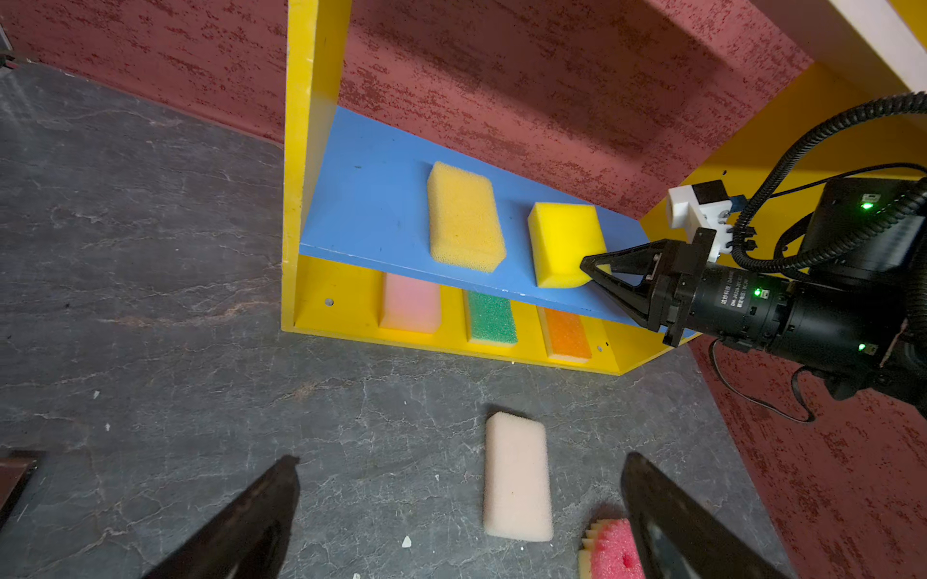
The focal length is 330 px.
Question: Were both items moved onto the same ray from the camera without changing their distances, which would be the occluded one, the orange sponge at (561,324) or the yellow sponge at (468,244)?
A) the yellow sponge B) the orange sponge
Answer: B

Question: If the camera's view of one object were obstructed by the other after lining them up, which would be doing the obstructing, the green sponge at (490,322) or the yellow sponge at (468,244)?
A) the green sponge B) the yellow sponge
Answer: B

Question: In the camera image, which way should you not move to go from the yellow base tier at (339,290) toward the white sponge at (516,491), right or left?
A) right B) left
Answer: B

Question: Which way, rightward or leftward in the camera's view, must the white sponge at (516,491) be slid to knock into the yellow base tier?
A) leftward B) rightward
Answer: A

